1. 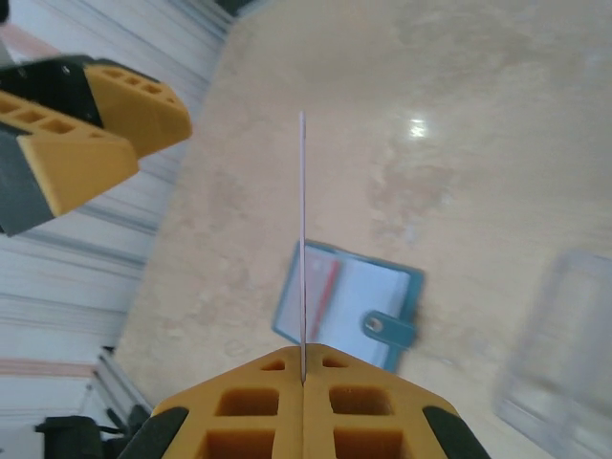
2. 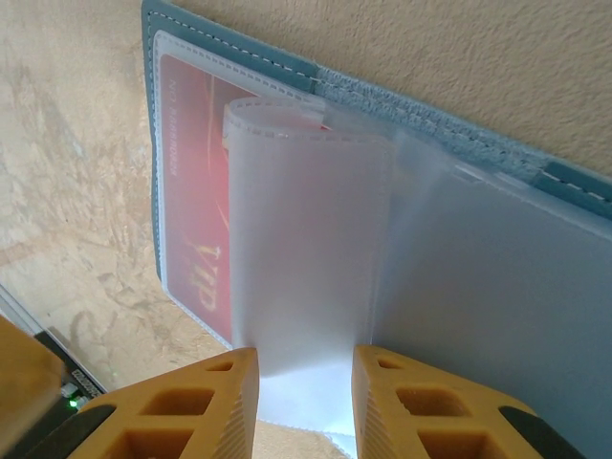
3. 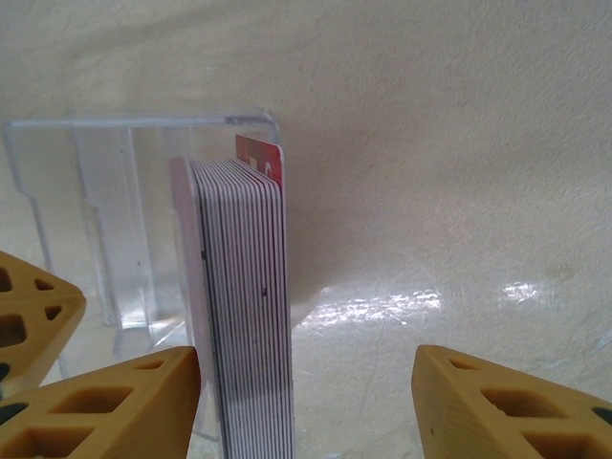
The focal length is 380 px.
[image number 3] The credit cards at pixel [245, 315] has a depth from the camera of 8.1 centimetres.
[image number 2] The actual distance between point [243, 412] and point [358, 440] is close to 3.1 centimetres.
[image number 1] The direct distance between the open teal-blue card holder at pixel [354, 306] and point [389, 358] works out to 5.7 centimetres.
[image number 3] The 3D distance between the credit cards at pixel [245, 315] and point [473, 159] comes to 10.1 centimetres.
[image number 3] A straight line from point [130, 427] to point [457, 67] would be 13.6 centimetres long.
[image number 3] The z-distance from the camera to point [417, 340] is 16.1 centimetres.
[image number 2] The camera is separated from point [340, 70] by 7.7 centimetres.
